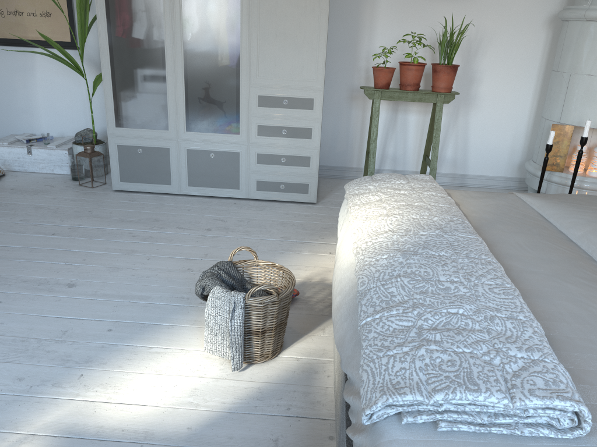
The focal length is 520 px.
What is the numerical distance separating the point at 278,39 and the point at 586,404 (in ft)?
9.12

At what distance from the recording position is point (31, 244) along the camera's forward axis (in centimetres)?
276

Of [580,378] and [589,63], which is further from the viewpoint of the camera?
[589,63]

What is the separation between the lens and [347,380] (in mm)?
1337

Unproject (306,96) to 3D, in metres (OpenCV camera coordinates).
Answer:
(0.05, -0.87, 3.31)

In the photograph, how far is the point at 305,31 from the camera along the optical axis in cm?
317

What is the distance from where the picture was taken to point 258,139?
343 cm

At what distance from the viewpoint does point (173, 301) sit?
89.9 inches

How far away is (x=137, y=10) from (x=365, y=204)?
4.86m

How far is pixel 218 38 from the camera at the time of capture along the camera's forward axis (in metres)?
5.40

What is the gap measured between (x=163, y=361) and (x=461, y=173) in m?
3.09

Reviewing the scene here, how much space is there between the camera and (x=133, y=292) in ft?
7.68

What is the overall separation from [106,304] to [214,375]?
0.70 m

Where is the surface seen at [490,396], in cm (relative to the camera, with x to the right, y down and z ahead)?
(33, 28, 88)

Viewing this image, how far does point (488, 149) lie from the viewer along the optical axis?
4.11 meters

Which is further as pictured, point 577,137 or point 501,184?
point 501,184

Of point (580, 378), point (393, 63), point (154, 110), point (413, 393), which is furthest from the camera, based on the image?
point (154, 110)

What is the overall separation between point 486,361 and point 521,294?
0.39 meters

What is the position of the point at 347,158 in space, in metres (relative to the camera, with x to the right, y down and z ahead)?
(0.40, -0.61, 4.20)

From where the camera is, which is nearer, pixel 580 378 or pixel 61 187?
pixel 580 378

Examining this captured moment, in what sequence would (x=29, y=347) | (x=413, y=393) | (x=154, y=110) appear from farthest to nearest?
(x=154, y=110), (x=29, y=347), (x=413, y=393)

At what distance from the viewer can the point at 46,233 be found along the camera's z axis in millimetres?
2896

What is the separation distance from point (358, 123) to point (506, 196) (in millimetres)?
2099
